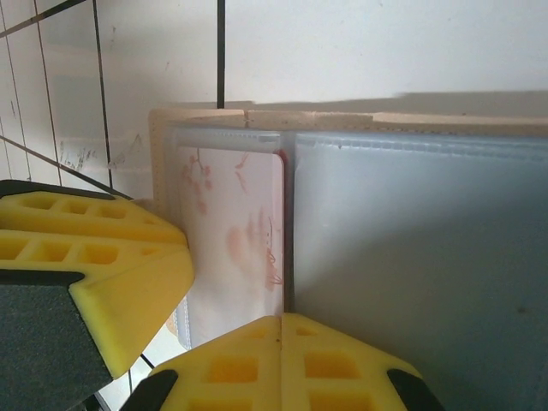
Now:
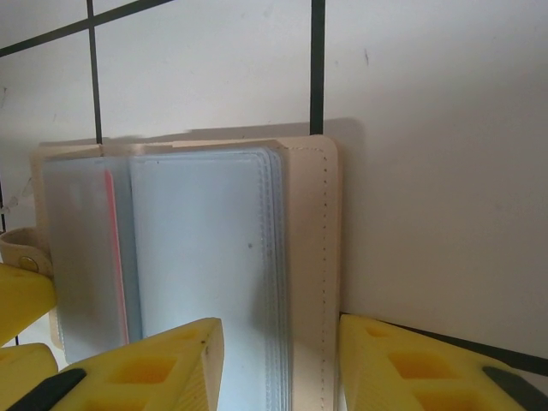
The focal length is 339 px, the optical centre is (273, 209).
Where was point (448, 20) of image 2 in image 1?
out of view
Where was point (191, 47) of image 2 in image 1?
out of view
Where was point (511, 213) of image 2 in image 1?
out of view
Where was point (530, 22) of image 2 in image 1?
out of view
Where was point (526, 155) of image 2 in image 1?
out of view
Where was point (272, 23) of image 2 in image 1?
out of view
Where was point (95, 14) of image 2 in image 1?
out of view
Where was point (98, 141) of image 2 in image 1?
[220, 100]
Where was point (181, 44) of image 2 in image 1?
out of view
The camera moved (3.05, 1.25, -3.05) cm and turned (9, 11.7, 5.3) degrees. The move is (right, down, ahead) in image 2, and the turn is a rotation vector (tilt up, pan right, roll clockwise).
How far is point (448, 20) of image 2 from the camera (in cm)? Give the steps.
In image 1: out of view, so can't triangulate
Depth by eye ≈ 7.4 cm
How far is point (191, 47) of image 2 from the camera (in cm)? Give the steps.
In image 1: out of view, so can't triangulate
Depth by eye ≈ 11.1 cm
